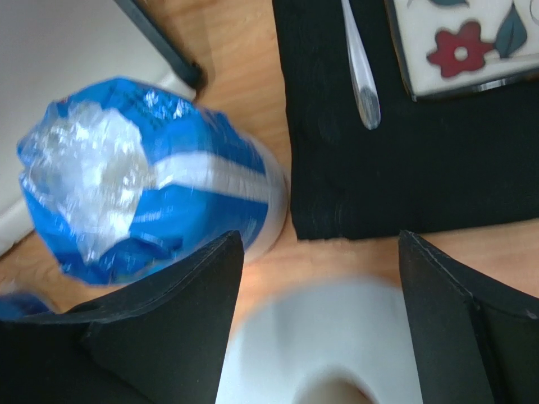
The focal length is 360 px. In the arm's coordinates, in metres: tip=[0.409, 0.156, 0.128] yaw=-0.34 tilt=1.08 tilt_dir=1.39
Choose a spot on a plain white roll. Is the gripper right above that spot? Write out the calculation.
Plain white roll: pixel (325, 335)
Spot straight below the gripper: (365, 250)
Gap right in the image ≈ -0.031 m
Gap up in the image ≈ -0.059 m
Image right, in the arm's axes = (cos(yaw), sin(yaw)) = (cos(-0.34), sin(-0.34)) = (0.943, -0.333)
Image up, in the arm's axes = (-sin(yaw), cos(yaw)) = (0.333, 0.943)
Move = gap right × image right + gap up × image up = -0.031 × (0.943, -0.333) + (-0.059) × (0.333, 0.943) = (-0.049, -0.045) m
Goal = tip + move = (0.409, 0.156) + (-0.049, -0.045) = (0.360, 0.111) m
Distance to move = √((-0.049)² + (-0.045)²) = 0.067 m
Lined up (within 0.02 m)? 0.067 ≥ 0.02, so no
